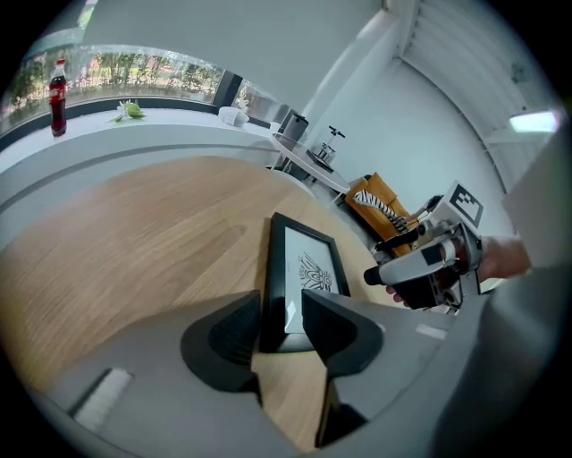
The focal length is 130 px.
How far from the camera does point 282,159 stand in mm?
1303

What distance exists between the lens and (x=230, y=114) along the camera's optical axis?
623 millimetres

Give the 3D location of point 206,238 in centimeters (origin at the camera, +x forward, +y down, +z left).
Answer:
(11.9, 1.0, 7.3)

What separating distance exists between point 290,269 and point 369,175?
8.278ft

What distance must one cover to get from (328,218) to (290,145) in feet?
2.31

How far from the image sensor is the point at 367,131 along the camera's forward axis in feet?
5.55

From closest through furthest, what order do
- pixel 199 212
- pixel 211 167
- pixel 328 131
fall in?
pixel 199 212
pixel 211 167
pixel 328 131

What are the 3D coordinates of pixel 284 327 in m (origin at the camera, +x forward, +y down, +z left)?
(0.093, 0.080, -0.002)

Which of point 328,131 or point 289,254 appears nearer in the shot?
point 289,254

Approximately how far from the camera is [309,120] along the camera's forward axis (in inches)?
48.43

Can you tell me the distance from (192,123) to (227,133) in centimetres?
20.6

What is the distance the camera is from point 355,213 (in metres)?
1.98

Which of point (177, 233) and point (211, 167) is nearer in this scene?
point (177, 233)

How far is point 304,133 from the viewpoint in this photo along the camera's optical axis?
4.267 ft

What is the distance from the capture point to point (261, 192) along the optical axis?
0.21 m

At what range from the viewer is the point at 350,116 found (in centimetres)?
169.3

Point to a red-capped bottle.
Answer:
[56,97]

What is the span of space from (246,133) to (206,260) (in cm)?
86.8
